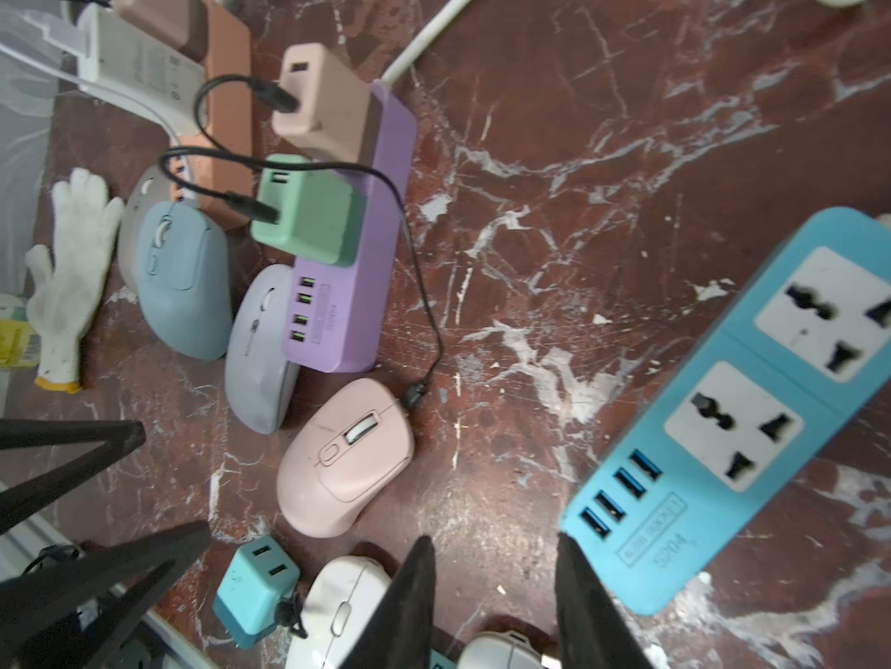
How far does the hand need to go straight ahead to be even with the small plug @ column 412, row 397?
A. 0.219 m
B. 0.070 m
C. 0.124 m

C

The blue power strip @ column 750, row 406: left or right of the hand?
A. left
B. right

B

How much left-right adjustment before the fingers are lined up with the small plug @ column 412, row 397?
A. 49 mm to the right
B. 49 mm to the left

B

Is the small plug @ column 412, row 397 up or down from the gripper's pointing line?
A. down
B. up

A

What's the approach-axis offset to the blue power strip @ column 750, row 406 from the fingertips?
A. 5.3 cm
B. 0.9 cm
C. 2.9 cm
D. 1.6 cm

A

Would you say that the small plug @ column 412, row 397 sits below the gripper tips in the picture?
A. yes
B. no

B

